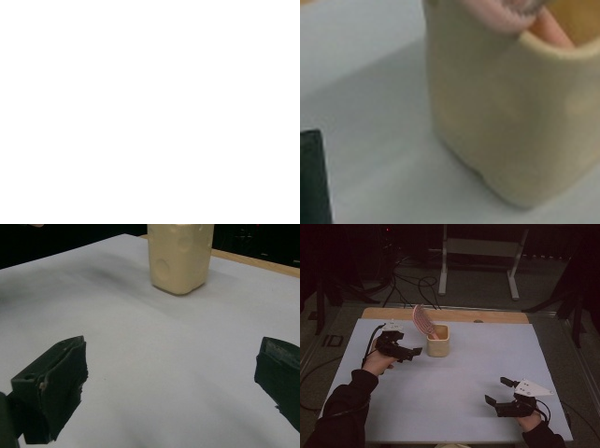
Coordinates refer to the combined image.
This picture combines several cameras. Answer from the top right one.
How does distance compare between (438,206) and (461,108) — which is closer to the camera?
(461,108)

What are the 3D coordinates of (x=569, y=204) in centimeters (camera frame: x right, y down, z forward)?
(6.0, 4.6, 24.1)

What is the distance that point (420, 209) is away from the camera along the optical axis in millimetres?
242

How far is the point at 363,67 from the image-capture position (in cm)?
29.8

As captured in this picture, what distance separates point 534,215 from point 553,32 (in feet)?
0.330

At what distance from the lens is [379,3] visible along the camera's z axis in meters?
0.331

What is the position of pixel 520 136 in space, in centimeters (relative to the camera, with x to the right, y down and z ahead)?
(2.8, 0.9, 19.2)

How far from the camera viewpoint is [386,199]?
0.245 meters

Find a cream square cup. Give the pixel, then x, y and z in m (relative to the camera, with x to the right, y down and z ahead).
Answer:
(555, 65), at (0.033, -0.015, 0.154)

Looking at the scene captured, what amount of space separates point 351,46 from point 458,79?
0.124 metres

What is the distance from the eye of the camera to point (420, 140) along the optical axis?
266mm

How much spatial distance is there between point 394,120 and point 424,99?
0.021m

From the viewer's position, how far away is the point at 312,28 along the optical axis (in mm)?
318

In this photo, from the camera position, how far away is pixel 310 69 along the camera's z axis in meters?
0.297

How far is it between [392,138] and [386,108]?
2.0 cm

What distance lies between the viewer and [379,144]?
10.43 inches

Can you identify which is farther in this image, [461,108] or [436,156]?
[436,156]
